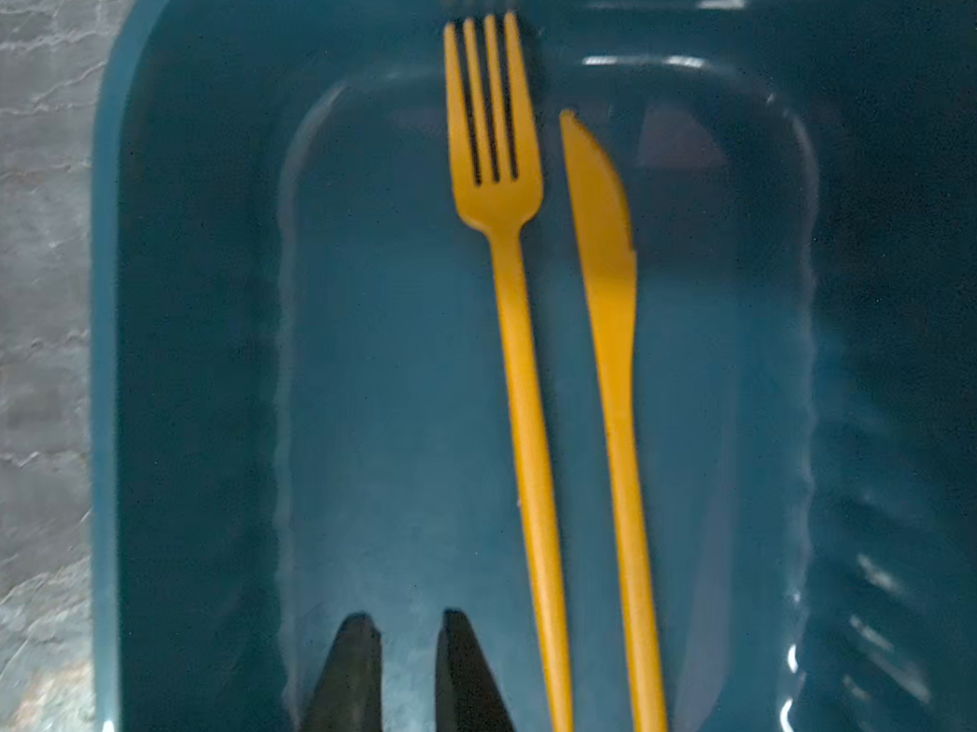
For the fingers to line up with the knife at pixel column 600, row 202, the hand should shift 5 cm to the right.
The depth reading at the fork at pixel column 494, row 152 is 16 cm.
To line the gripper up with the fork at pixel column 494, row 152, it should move 2 cm to the right and 5 cm up.
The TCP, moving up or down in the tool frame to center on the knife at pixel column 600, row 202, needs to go 4 cm up.
